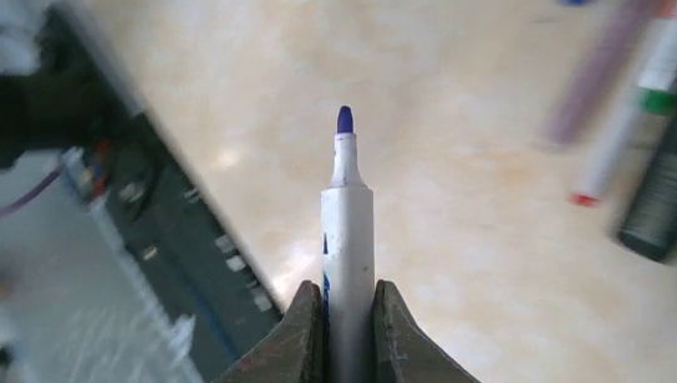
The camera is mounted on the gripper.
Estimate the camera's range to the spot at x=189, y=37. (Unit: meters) Estimated at 0.369 meters.
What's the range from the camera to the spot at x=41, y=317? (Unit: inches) About 24.9 inches.
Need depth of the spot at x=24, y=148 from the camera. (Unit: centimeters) Looks like 40.2 centimeters.
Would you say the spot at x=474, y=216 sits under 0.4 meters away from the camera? Yes.
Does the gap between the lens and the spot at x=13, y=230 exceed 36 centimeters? Yes.
